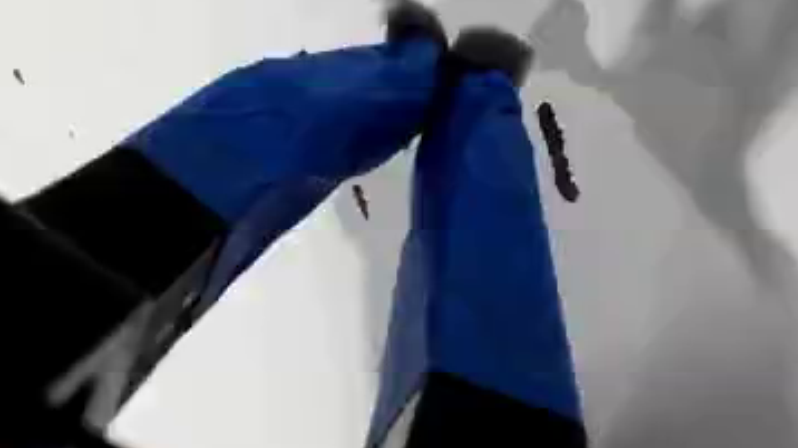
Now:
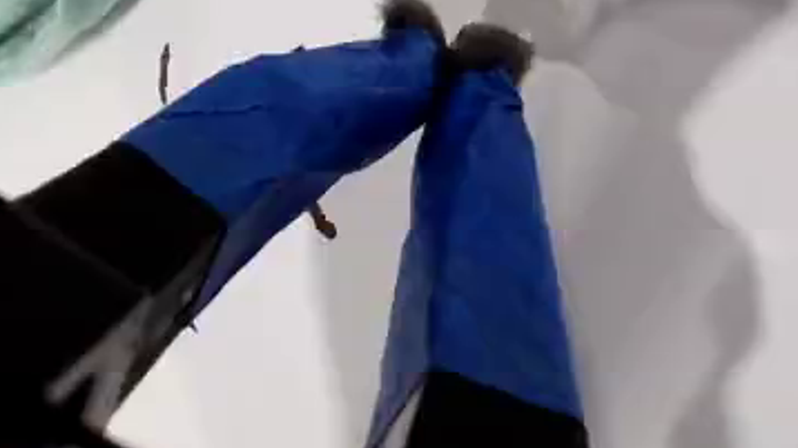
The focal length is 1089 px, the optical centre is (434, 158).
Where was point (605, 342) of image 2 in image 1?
out of view
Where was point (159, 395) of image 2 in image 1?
[262, 264]
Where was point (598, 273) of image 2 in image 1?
out of view
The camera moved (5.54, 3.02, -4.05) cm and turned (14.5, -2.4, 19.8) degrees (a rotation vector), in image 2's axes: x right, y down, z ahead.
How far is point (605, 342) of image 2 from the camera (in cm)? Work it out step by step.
Match in image 1: out of view, so can't triangulate
Depth ~ 19.8 cm
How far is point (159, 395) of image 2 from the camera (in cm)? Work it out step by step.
Match in image 1: (262, 264)
Lens distortion: small
Corrected for the turn = (262, 264) rotated by (-14.5, 2.4, -19.8) degrees = (396, 598)
Shift in x = 396 - 159 = 237 px
Pixels from centre = 396 - 434 = -38 px
Depth = (focal length * move right - pixels from centre * move ahead) / shift = (1089 * 5.54 - (-38) * (-4.05)) / 237 = (6033.06 - 153.9) / 237 = 5879.16 / 237 = 24.8 cm
